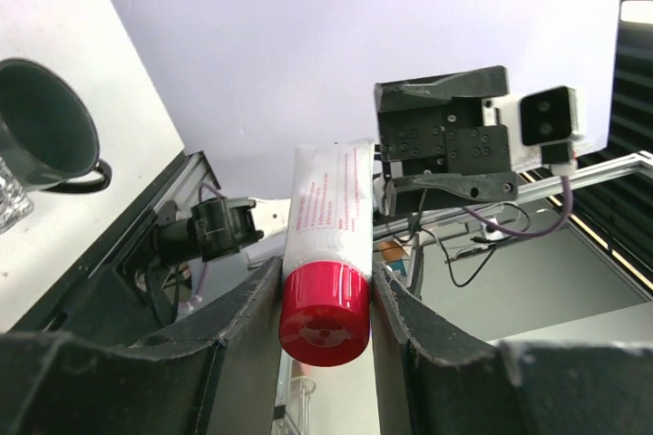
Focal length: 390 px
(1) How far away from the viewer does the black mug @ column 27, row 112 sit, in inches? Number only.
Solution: 12.2
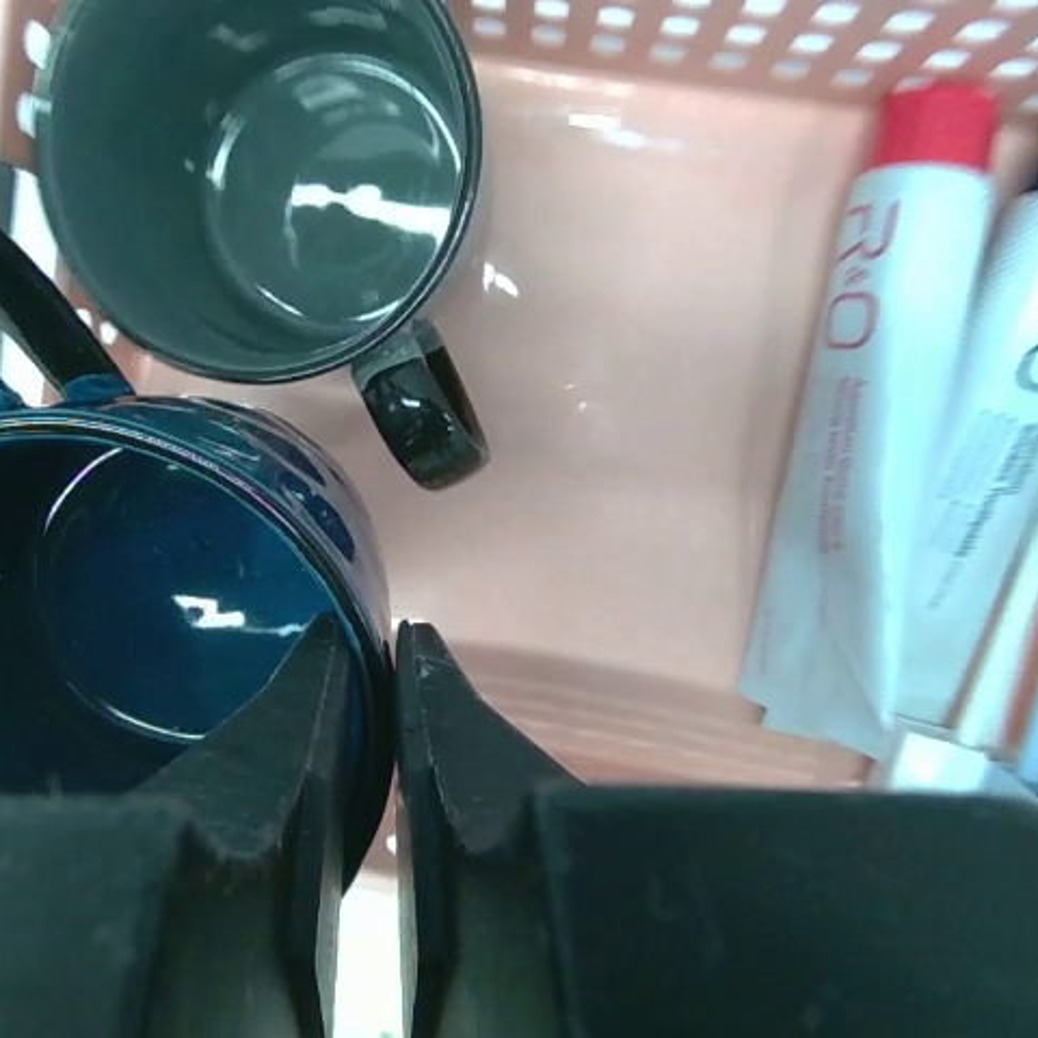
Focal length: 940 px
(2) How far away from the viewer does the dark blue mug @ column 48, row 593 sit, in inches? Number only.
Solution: 7.0
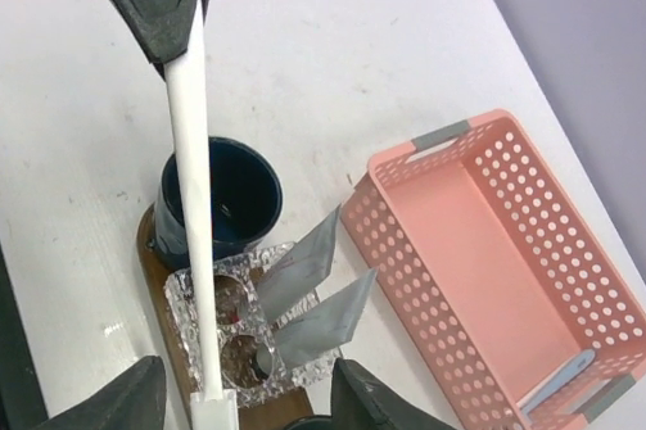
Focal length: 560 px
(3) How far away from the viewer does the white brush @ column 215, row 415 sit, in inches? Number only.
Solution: 6.8
